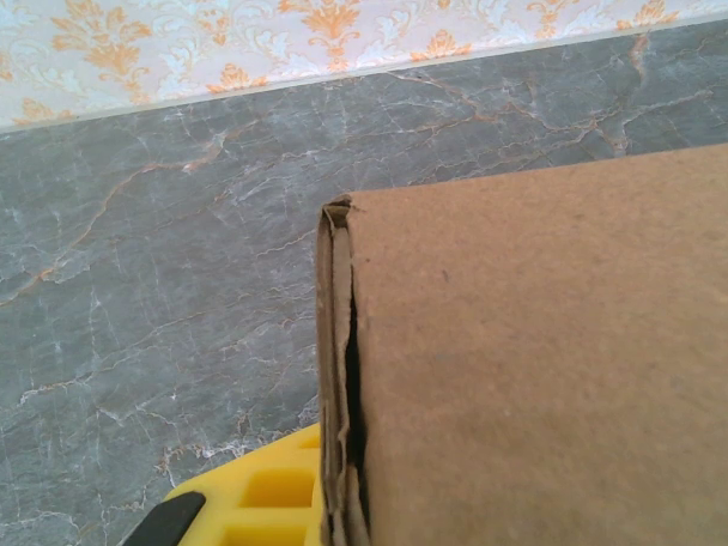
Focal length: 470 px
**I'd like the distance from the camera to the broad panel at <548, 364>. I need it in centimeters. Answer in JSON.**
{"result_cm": 5.9}

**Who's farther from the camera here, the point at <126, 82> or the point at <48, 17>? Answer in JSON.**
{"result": "point at <126, 82>"}

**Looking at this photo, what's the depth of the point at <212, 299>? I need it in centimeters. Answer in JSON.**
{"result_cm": 23.6}

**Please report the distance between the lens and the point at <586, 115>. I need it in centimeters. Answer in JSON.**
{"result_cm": 26.8}

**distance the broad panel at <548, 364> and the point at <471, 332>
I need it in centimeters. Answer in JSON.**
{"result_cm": 1.0}

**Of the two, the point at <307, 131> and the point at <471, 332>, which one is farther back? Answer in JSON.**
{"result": "point at <307, 131>"}

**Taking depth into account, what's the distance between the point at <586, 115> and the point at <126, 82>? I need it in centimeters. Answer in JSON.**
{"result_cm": 29.4}

